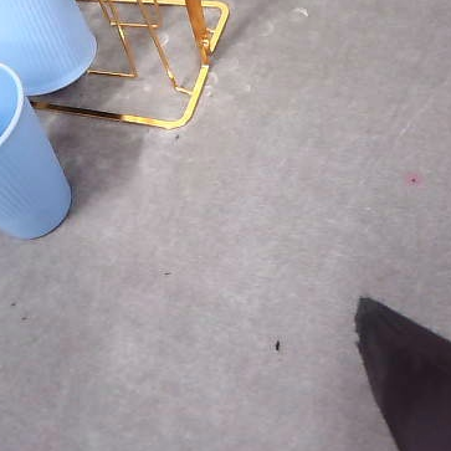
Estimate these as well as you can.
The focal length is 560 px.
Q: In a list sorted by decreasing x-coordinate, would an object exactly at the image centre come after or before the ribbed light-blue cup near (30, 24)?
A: Before
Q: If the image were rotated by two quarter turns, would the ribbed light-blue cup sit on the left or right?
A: Right
